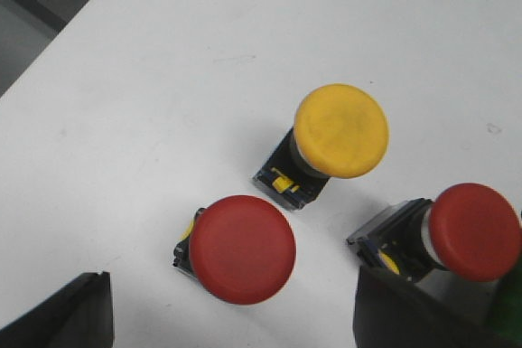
(1) If the camera were level and pointing due south, would the yellow button @ x=340, y=126 be toward the east or west?
Solution: west
(2) If you scanned the image starting at its right edge, which would you reach last, the yellow button @ x=340, y=126 or the red button @ x=242, y=244?
Solution: the red button
